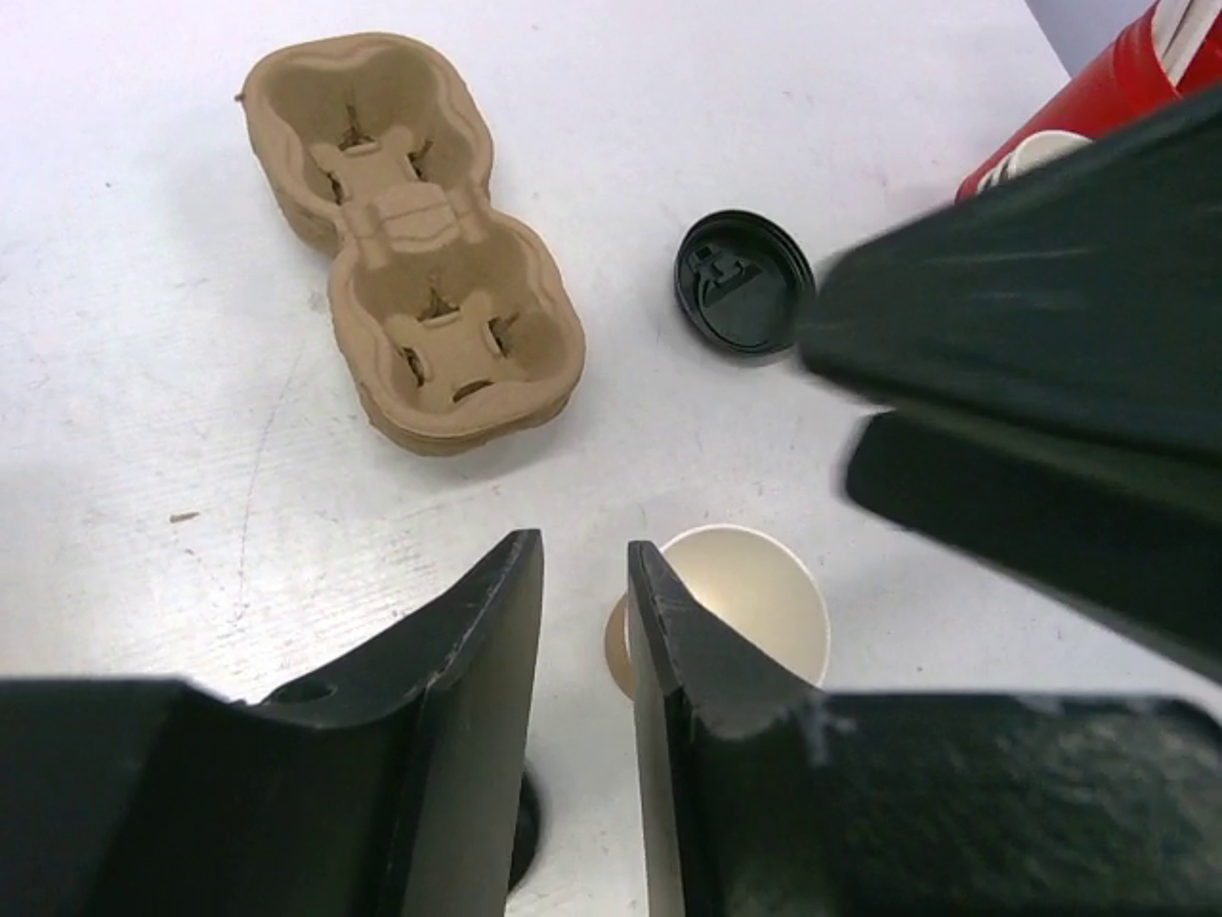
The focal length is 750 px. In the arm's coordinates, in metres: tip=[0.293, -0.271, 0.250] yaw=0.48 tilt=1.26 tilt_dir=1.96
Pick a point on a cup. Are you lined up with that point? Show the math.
Cup: pixel (736, 572)
Where the gripper would land if lowered vertically: (470, 668)
Gap right in the picture ≈ 0.113 m
Gap up in the picture ≈ 0.042 m
Picture right, in the arm's axes = (cos(yaw), sin(yaw)) = (cos(0.48), sin(0.48)) = (0.887, 0.462)
Picture up, in the arm's axes = (-sin(yaw), cos(yaw)) = (-0.462, 0.887)
Move = gap right * picture right + gap up * picture up = 0.113 * (0.887, 0.462) + 0.042 * (-0.462, 0.887) = (0.081, 0.089) m
Goal = tip + move = (0.293, -0.271) + (0.081, 0.089) = (0.374, -0.182) m
Distance to move = sqrt(0.081^2 + 0.089^2) = 0.120 m
Lined up (within 0.02 m)? 0.120 >= 0.02, so no
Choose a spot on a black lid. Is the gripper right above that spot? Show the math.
Black lid: pixel (745, 276)
Where the gripper would land if lowered vertically: (470, 668)
Gap right in the picture ≈ 0.147 m
Gap up in the picture ≈ 0.236 m
Picture right, in the arm's axes = (cos(yaw), sin(yaw)) = (cos(0.48), sin(0.48)) = (0.887, 0.462)
Picture up, in the arm's axes = (-sin(yaw), cos(yaw)) = (-0.462, 0.887)
Move = gap right * picture right + gap up * picture up = 0.147 * (0.887, 0.462) + 0.236 * (-0.462, 0.887) = (0.021, 0.277) m
Goal = tip + move = (0.293, -0.271) + (0.021, 0.277) = (0.314, 0.006) m
Distance to move = sqrt(0.021^2 + 0.277^2) = 0.278 m
Lined up (within 0.02 m)? 0.278 >= 0.02, so no
